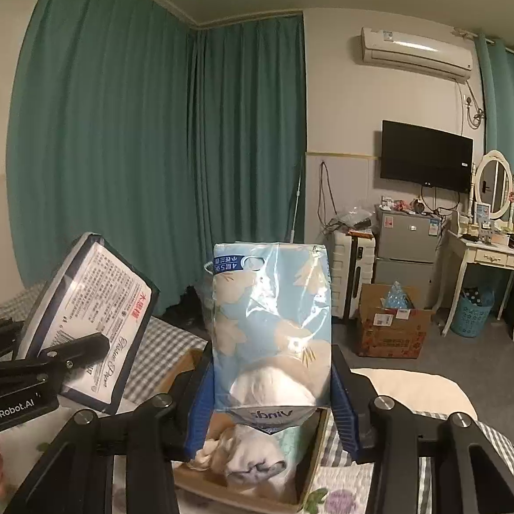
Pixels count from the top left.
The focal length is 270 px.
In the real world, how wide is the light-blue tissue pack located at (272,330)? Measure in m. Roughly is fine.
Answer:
About 0.05 m.
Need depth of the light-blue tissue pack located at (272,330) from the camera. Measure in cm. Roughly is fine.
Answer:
I'd estimate 10 cm.
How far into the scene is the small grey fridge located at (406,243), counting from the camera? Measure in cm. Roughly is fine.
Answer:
Maybe 156 cm.
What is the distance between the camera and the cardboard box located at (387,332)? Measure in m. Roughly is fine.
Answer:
The camera is 1.42 m from the cardboard box located at (387,332).
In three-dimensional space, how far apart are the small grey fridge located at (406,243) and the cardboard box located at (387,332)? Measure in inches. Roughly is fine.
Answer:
Around 23 in, point to point.
